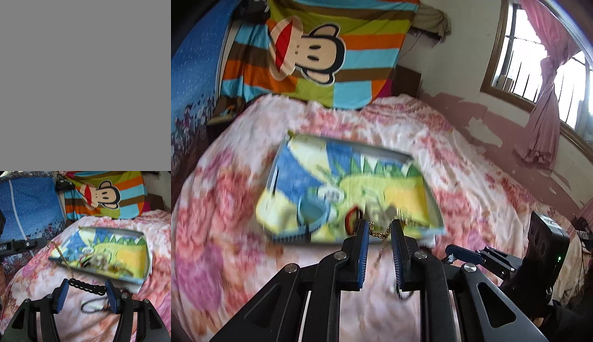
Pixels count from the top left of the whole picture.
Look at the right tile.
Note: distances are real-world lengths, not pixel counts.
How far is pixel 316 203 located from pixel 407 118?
3.716ft

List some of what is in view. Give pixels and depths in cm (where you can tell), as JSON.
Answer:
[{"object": "blue bangle", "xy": [313, 210]}, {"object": "striped monkey blanket", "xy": [319, 53], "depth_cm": 94.4}, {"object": "metal tray", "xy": [382, 151], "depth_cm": 44.4}, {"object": "floral bedspread", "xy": [224, 210]}, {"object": "gold chain", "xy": [380, 233]}]

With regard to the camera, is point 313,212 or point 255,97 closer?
point 313,212

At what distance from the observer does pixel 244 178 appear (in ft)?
0.799

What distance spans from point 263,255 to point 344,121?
28.45 inches

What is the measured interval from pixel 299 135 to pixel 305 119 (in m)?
0.161

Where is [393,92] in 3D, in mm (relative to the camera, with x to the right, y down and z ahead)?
(142, -957, 1507)

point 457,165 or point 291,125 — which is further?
point 457,165

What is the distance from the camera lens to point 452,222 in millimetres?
378

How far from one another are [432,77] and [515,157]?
1311mm

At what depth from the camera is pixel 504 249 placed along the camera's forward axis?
34.1cm

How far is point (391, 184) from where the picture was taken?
40.2cm

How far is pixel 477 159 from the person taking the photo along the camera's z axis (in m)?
0.868

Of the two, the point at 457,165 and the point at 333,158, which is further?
the point at 457,165

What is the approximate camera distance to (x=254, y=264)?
160 millimetres

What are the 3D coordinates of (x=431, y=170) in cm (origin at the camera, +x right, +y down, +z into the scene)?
(19.1, -4.9, 57.6)

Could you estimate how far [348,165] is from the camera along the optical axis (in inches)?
15.15

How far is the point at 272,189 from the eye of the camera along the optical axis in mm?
238
